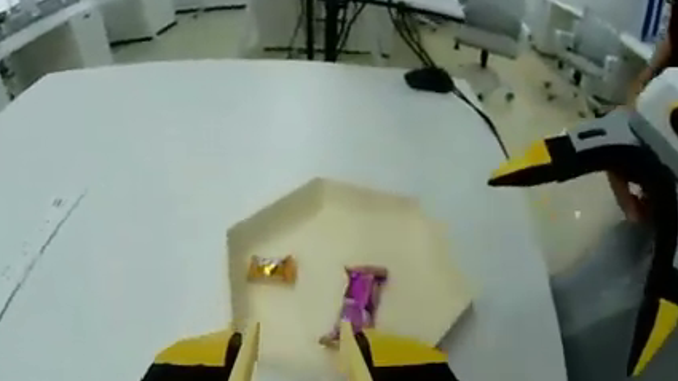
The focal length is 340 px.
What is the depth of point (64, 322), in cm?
25.5
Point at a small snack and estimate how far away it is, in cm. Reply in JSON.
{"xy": [264, 270], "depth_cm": 29.3}
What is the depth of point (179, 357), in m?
0.084
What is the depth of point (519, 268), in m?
0.286
